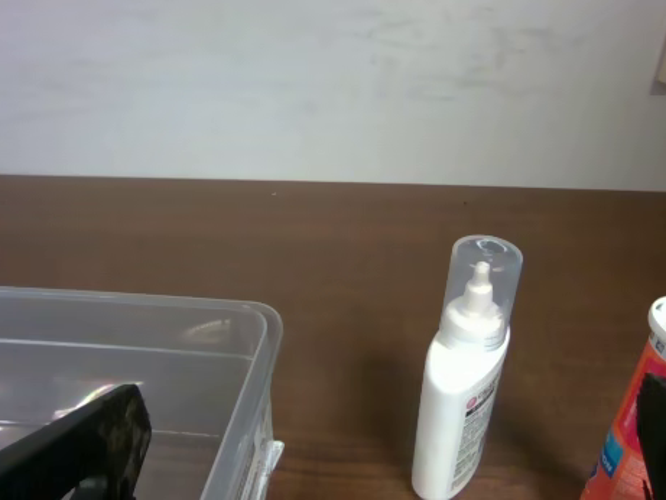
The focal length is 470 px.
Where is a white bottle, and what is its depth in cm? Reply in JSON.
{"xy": [468, 347], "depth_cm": 20.7}
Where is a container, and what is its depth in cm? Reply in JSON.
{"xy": [25, 350], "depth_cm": 25.4}
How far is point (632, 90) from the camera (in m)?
0.56
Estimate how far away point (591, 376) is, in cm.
33.3
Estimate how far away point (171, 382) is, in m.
0.26
